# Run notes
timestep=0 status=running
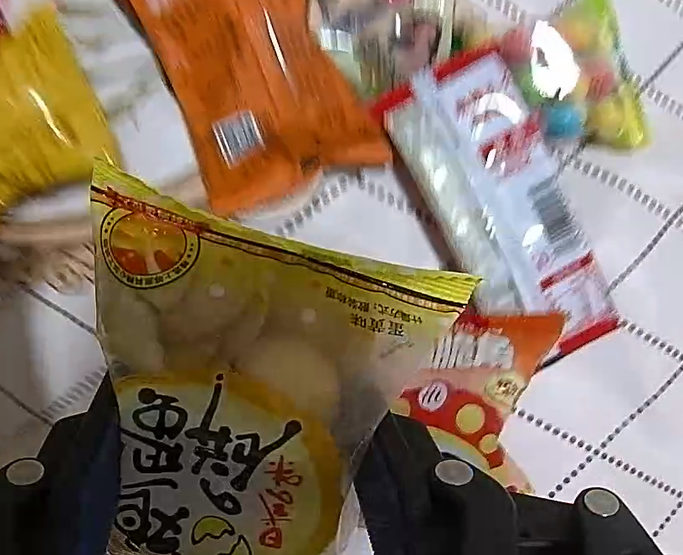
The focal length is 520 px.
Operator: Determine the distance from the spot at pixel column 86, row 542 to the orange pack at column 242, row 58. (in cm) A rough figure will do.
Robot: 17 centimeters
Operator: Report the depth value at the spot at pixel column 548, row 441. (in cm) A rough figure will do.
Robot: 19 centimeters
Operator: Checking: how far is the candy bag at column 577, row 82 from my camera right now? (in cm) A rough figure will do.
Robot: 19 centimeters
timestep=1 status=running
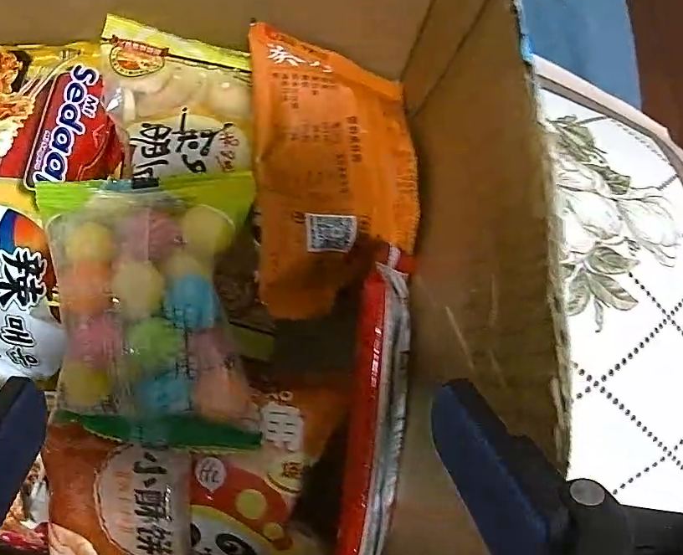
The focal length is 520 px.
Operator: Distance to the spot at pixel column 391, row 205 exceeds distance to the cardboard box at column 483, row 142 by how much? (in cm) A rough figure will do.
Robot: 3 centimeters
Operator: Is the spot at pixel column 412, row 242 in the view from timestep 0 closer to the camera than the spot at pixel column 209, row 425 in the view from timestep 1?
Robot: no
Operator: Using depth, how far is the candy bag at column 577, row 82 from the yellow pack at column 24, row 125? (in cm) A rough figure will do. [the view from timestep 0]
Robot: 23 centimeters
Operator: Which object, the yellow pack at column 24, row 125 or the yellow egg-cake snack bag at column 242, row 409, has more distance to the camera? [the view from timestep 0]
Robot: the yellow pack
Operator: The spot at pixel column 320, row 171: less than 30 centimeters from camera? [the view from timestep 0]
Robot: yes
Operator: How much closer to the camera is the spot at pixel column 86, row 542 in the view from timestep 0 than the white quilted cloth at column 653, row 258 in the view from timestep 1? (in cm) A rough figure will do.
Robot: 17 centimeters
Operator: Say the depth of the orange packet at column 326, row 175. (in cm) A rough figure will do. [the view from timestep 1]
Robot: 17 centimeters
